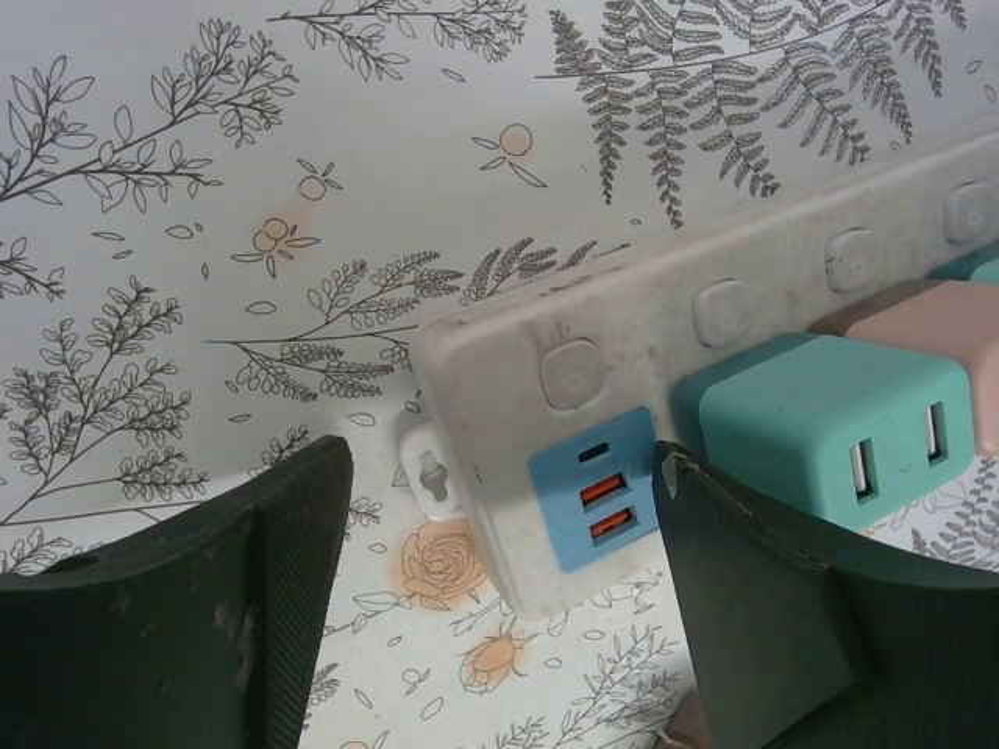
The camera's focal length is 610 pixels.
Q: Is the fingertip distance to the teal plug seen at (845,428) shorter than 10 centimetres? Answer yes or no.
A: Yes.
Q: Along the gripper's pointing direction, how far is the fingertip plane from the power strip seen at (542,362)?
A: 0.9 centimetres.
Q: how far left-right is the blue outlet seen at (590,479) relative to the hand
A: Right 2.2 centimetres.
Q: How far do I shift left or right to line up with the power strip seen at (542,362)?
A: Right 1.0 centimetres.
